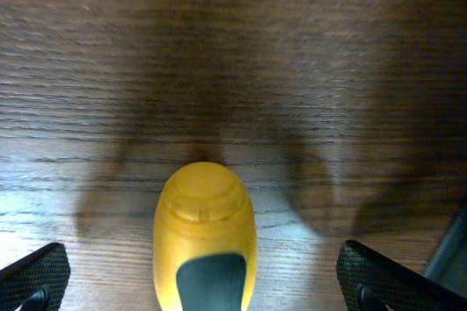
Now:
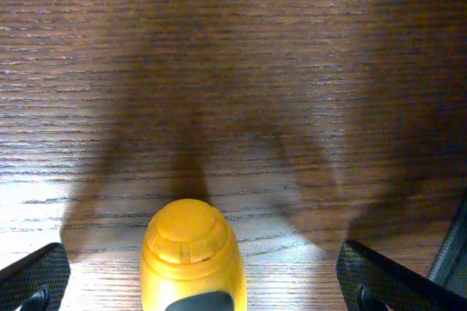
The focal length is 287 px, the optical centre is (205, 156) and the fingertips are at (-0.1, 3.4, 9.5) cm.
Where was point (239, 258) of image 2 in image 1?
[253, 224]
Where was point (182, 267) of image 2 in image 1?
[200, 225]
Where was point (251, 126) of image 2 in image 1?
[271, 93]
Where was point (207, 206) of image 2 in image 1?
[225, 169]
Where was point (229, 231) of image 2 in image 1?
[247, 195]
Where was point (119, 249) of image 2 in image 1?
[129, 215]
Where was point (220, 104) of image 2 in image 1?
[243, 68]
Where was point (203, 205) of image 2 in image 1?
[221, 168]
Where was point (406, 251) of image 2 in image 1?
[408, 238]
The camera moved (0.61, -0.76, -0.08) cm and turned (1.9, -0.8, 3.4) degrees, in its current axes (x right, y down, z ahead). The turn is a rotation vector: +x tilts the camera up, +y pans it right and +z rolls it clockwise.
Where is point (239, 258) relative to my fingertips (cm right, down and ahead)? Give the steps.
In image 1: (253, 224)
Lens distortion: small
With the camera's turn undone = (253, 224) rotated by (-1.9, 0.8, -3.4) degrees = (262, 231)
Parallax in y = 231 − 258 = -27 px
Pixels from centre = 231 − 156 = 75 px
Depth = (focal length × move down − pixels from centre × move ahead) ÷ parallax = (287 × (-0.76) − 75 × (-0.08)) ÷ (-27) = (-218.12 − (-6)) ÷ (-27) = -212.12 ÷ (-27) = 7.9 cm
Right of the camera = (x − centre x) × depth ÷ focal length = (239 − 205) × 7.9 ÷ 287 = 0.9 cm
Down from the camera = (y − centre y) × depth ÷ focal length = (258 − 156) × 7.9 ÷ 287 = 2.8 cm
From the fingertips = (right, down, depth) − fingertips = (0.9, 2.8, 7.9) − (-0.1, 3.4, 9.5) = (1.0, -0.6, -1.6) cm
Between the fingers? maybe
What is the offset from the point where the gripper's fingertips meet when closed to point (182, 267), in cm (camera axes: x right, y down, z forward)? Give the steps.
In image 1: (200, 225)
Lens distortion: small
With the camera's turn undone = (200, 225) rotated by (-1.9, 0.8, -3.4) degrees = (208, 235)
Parallax in y = 235 − 267 = -32 px
Pixels from centre = 235 − 156 = 79 px
Depth = (focal length × move down − pixels from centre × move ahead) ÷ parallax = (287 × (-0.76) − 79 × (-0.08)) ÷ (-32) = (-218.12 − (-6.32)) ÷ (-32) = -211.8 ÷ (-32) = 6.6 cm
Right of the camera = (x − centre x) × depth ÷ focal length = (182 − 205) × 6.6 ÷ 287 = -0.5 cm
Down from the camera = (y − centre y) × depth ÷ focal length = (267 − 156) × 6.6 ÷ 287 = 2.6 cm
From the fingertips = (right, down, depth) − fingertips = (-0.5, 2.6, 6.6) − (-0.1, 3.4, 9.5) = (-0.4, -0.8, -2.9) cm
Between the fingers? no
